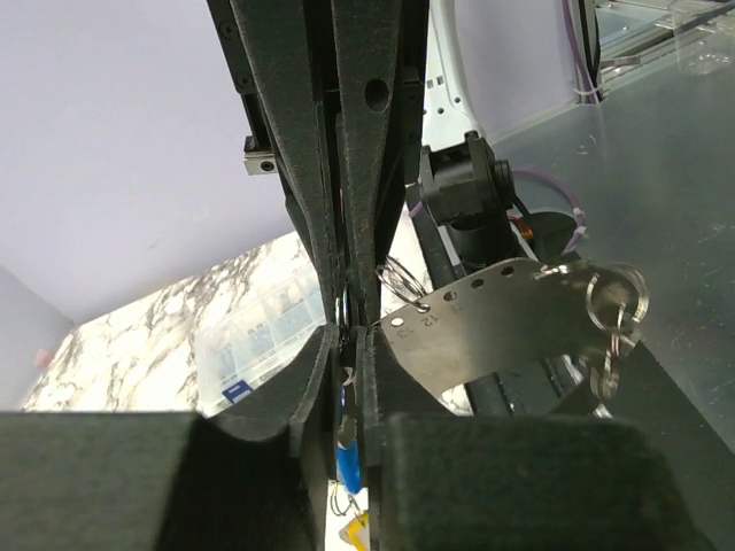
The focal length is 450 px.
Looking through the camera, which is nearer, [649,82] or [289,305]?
[289,305]

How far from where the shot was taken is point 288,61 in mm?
135

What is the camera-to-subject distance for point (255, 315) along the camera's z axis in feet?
2.024

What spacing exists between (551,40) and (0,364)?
1023 mm

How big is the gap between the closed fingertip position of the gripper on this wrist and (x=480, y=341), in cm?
5.2

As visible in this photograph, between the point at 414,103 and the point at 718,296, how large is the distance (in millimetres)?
356

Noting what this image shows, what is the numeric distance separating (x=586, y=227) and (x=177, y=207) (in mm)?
645

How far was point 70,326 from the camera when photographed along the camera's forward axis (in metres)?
0.901

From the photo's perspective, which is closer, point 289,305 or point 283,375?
point 283,375

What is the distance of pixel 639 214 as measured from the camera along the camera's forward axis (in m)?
0.484

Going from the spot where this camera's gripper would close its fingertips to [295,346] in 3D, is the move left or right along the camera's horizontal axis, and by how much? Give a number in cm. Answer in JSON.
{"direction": "left", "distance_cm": 7.8}

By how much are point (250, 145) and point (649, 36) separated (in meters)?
0.870

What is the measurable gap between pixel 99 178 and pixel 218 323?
332 millimetres

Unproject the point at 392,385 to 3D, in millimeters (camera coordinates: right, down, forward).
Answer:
(4, 22, 93)

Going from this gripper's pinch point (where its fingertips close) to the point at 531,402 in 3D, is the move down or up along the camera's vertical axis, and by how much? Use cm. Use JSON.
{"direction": "down", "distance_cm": 8.4}

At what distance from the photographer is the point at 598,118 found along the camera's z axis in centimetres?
65.1

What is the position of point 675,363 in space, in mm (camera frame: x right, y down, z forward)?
(240, 65, 352)

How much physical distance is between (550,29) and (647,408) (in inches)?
22.29

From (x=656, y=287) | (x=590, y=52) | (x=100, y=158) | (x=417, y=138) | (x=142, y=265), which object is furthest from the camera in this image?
(x=142, y=265)

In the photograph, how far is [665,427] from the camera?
322 mm

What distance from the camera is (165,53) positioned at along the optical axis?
637 millimetres

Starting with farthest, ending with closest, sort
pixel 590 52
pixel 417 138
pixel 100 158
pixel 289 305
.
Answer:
pixel 100 158
pixel 590 52
pixel 289 305
pixel 417 138

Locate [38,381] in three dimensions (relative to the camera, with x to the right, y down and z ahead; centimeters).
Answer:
(-58.6, 17.7, 78.3)

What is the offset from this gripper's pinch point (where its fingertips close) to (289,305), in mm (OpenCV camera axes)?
(-101, 14, 449)

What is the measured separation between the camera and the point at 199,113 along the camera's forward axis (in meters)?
0.690

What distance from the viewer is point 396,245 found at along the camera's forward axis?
2.067 ft

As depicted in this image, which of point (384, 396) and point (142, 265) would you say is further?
point (142, 265)
